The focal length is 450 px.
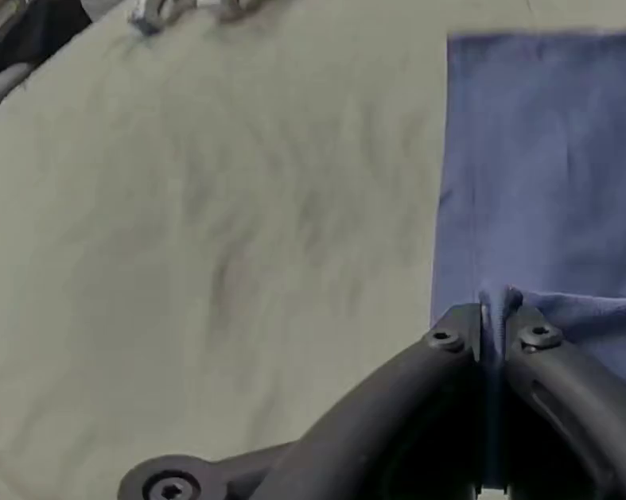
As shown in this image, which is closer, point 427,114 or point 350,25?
point 427,114

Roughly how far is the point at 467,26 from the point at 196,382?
456 mm

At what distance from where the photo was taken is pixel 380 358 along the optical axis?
0.846 feet

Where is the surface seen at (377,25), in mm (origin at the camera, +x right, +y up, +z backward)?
(70, 278, -515)

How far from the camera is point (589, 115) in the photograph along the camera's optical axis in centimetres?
31.2

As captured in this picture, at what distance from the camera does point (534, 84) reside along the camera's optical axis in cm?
35.8

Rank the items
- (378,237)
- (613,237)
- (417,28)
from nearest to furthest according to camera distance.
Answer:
(613,237) < (378,237) < (417,28)

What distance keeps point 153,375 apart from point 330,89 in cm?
31.5

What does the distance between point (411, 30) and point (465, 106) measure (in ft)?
0.596

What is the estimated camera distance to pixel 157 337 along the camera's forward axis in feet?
1.041

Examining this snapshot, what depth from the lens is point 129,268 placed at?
36.9 cm

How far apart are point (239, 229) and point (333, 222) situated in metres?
0.077

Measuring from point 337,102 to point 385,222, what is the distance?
6.53 inches

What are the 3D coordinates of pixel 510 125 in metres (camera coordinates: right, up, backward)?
(0.160, 0.100, -0.334)

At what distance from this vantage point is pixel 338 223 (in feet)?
1.084

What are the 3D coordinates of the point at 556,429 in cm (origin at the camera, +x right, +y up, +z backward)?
(3.9, -3.5, -7.1)

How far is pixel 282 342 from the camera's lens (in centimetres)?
28.5

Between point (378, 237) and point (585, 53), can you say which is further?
point (585, 53)

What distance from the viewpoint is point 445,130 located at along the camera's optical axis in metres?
0.355

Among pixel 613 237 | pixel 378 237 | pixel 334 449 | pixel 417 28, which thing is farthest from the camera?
pixel 417 28

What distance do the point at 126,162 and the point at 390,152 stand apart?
28.9 centimetres

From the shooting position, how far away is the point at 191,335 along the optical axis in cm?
31.1

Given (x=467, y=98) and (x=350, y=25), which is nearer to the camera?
(x=467, y=98)
